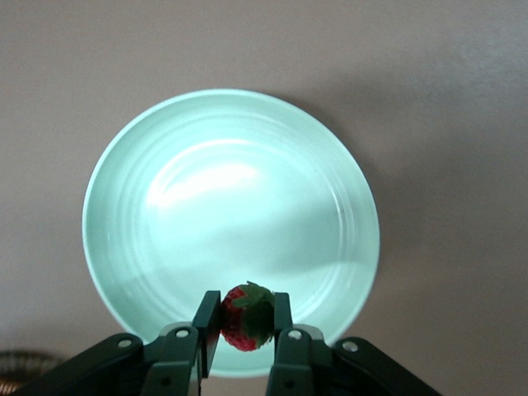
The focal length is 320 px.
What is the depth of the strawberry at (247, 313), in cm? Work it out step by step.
True span ≈ 3.1 cm
Endpoints: (247, 282), (247, 351)
Apparent span = 351 - 282 = 69 px
Depth = focal length × true span / apparent span = 320 × 3.1 / 69 = 14.4 cm
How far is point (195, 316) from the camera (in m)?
0.134
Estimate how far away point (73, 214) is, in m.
0.243
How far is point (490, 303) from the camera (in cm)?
22.8
